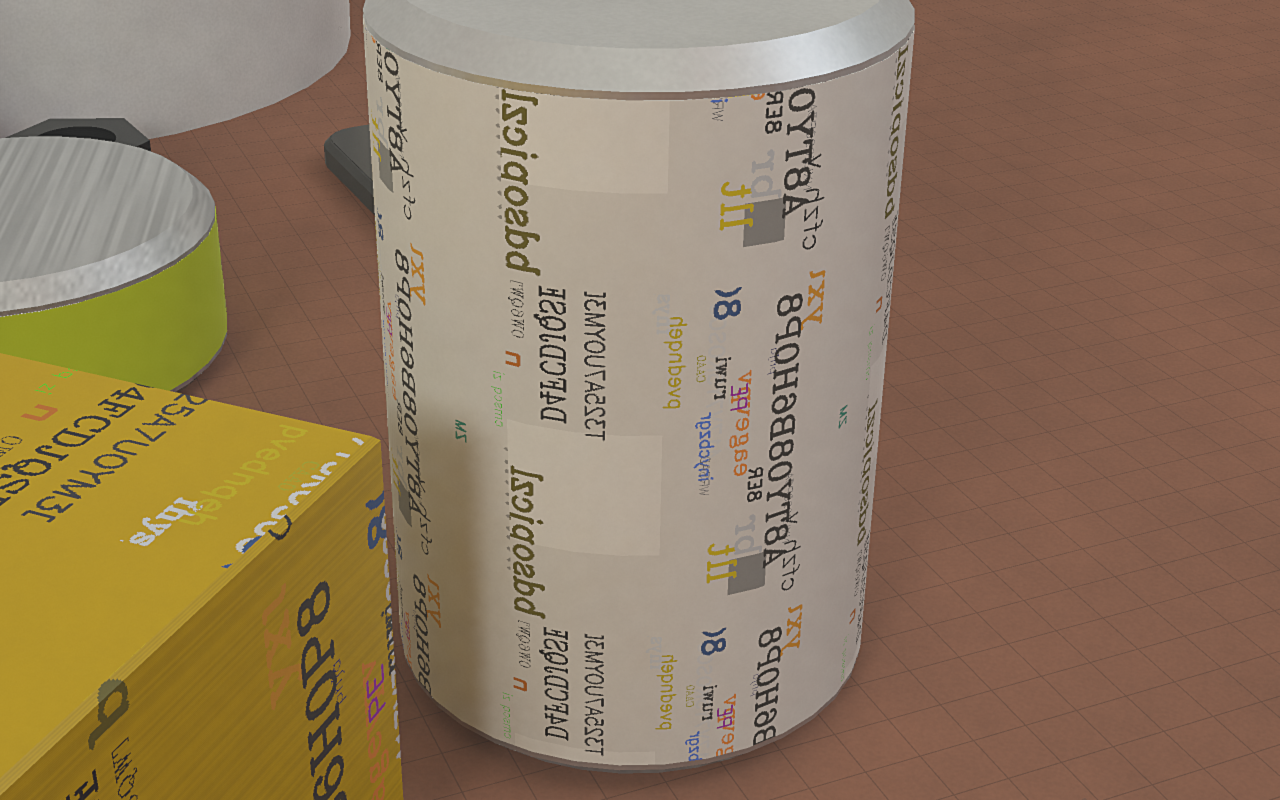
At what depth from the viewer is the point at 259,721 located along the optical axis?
199mm

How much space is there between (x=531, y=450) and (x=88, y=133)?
0.850ft

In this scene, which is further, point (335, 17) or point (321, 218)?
point (335, 17)

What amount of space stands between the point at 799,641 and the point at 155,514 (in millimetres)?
102

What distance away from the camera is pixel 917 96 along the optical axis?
0.53m

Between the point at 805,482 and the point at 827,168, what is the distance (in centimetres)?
4.6

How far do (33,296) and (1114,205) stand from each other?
267 mm

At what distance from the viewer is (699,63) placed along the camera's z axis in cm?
21.5

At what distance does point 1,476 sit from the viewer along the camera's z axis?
0.20 meters

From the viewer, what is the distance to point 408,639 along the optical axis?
27.9cm

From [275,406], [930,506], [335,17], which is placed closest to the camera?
[930,506]

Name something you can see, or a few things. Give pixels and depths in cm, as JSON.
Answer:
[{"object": "can", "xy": [634, 358], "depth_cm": 23.0}]

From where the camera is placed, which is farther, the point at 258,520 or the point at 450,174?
the point at 450,174

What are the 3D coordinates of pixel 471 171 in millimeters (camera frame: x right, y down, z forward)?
(-21, -28, 224)

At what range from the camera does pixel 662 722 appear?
0.26 meters

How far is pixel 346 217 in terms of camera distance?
0.45m

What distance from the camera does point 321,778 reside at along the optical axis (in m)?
0.22

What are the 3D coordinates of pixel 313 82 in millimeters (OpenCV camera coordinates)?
(-97, -94, 536)
